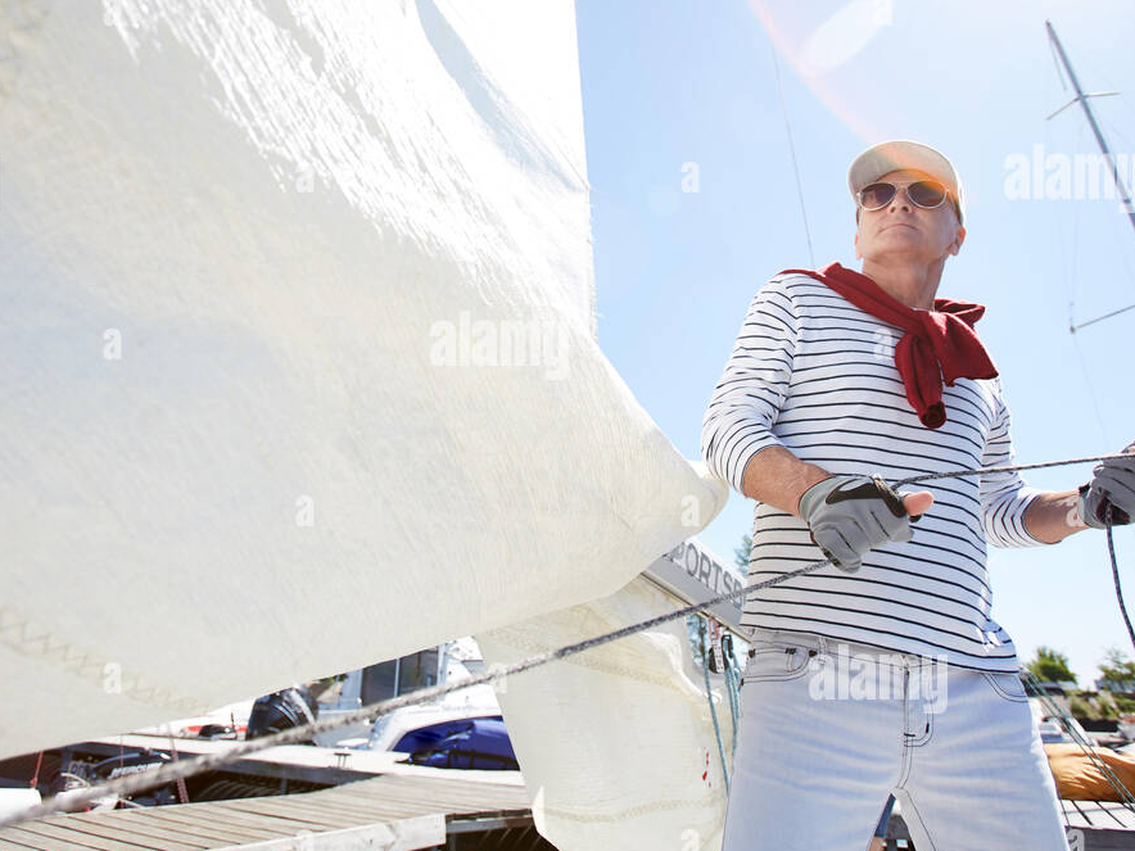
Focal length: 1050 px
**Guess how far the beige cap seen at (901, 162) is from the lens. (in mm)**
1926 mm

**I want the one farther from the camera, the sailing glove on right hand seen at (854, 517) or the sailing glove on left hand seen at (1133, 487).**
the sailing glove on left hand

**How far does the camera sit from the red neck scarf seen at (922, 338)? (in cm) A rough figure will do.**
171 cm

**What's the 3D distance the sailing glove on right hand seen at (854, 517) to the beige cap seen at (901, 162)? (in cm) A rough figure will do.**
85 cm

